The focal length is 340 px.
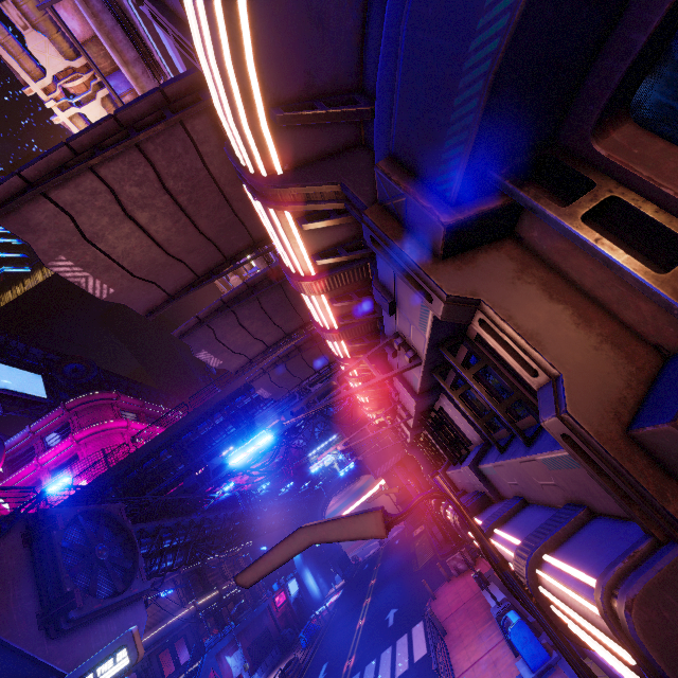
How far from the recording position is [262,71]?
8.19ft

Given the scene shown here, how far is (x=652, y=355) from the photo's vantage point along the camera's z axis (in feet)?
6.65

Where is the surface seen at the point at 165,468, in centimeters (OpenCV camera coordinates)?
(-1407, 1054, 2753)

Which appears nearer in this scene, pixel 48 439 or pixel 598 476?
pixel 598 476

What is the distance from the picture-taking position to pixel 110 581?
14.2m

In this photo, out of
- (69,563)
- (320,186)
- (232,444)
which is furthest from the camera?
(232,444)

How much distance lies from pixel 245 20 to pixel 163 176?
201 inches

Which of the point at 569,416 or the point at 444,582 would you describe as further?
the point at 444,582

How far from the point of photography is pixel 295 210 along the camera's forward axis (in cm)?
344

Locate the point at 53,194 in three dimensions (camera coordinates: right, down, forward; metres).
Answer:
(-4.77, -2.42, 5.66)

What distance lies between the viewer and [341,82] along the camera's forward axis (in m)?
2.69

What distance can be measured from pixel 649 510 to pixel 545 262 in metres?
1.57

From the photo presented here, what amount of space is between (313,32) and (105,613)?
1924cm

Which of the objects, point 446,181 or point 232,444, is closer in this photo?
point 446,181

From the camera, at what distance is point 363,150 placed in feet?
10.4

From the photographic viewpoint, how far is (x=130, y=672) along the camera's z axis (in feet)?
32.4

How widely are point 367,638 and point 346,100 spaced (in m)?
28.7

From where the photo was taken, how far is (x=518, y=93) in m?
1.65

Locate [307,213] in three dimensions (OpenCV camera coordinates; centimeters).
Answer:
(-34, -138, 374)

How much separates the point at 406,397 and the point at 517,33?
6806 mm

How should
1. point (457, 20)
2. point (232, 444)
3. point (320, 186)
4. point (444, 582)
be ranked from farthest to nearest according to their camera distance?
point (232, 444) > point (444, 582) > point (320, 186) > point (457, 20)

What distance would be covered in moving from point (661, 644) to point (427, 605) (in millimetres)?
23445

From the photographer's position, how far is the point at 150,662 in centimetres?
3166
